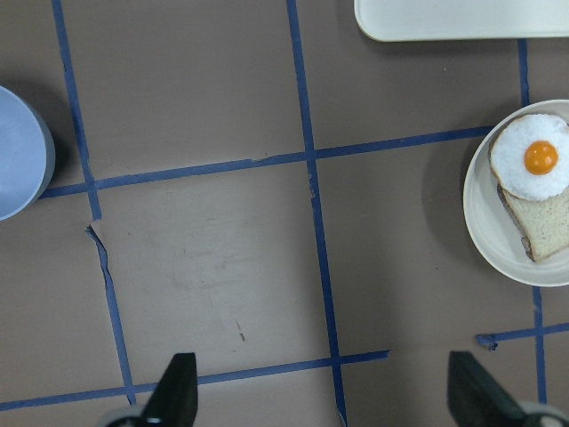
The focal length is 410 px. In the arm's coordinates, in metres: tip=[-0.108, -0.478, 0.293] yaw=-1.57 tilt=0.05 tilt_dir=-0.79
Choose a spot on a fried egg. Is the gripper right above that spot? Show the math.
Fried egg: at (530, 150)
Going straight down, the gripper lands at: (291, 245)
Error right in the picture ≈ 0.247 m
Error up in the picture ≈ 0.097 m
Picture right, in the arm's axes = (cos(yaw), sin(yaw)) = (cos(-1.57), sin(-1.57)) = (0.001, -1.000)
Picture up, in the arm's axes = (-sin(yaw), cos(yaw)) = (1.000, 0.001)
Move = error right · picture right + error up · picture up = 0.247 · (0.001, -1.000) + 0.097 · (1.000, 0.001) = (0.097, -0.247) m
New position = tip + move = (-0.108, -0.478) + (0.097, -0.247) = (-0.011, -0.725) m
Length of the move = √(0.097² + (-0.247)²) = 0.265 m
Lined up (within 0.02 m)? 0.265 ≥ 0.02, so no
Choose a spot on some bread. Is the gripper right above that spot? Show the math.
Bread: at (542, 221)
Going straight down, the gripper lands at: (291, 245)
Error right in the picture ≈ 0.272 m
Error up in the picture ≈ 0.021 m
Picture right, in the arm's axes = (cos(yaw), sin(yaw)) = (cos(-1.57), sin(-1.57)) = (0.001, -1.000)
Picture up, in the arm's axes = (-sin(yaw), cos(yaw)) = (1.000, 0.001)
Move = error right · picture right + error up · picture up = 0.272 · (0.001, -1.000) + 0.021 · (1.000, 0.001) = (0.021, -0.272) m
New position = tip + move = (-0.108, -0.478) + (0.021, -0.272) = (-0.087, -0.750) m
Length of the move = √(0.021² + (-0.272)²) = 0.273 m
Lined up (within 0.02 m)? 0.273 ≥ 0.02, so no
